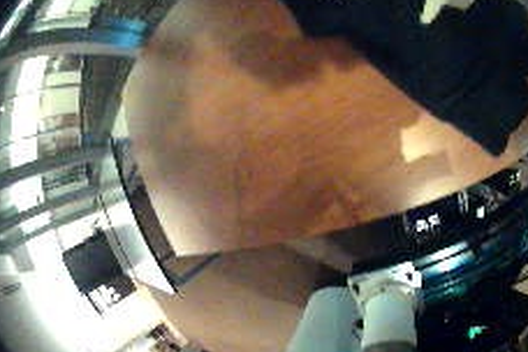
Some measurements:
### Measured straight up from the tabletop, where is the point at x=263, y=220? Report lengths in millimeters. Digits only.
0

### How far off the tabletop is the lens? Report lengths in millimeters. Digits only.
226

